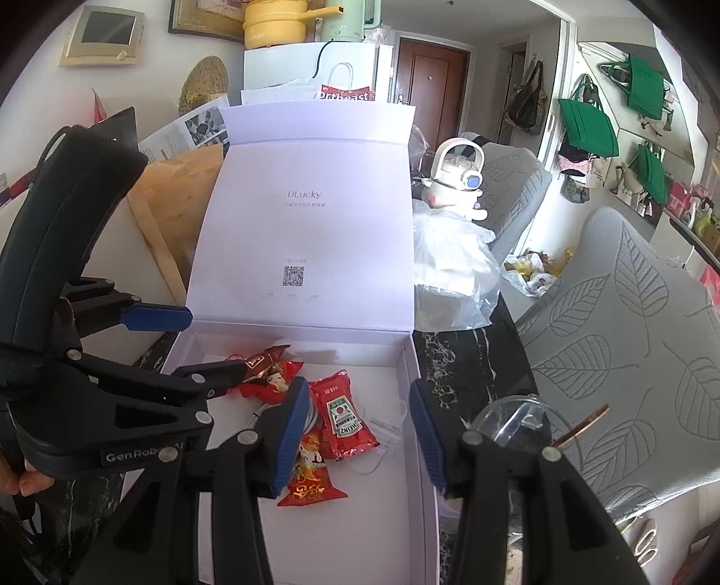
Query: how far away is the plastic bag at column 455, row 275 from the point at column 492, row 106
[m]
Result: 3.231 m
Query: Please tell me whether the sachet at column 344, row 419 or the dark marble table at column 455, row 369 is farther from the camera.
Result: the dark marble table
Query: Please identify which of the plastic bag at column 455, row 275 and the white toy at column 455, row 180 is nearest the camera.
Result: the plastic bag
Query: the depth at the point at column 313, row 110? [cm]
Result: 24.7 cm
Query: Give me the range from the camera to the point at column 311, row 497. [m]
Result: 0.164 m
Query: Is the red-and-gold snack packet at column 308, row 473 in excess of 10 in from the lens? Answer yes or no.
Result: no
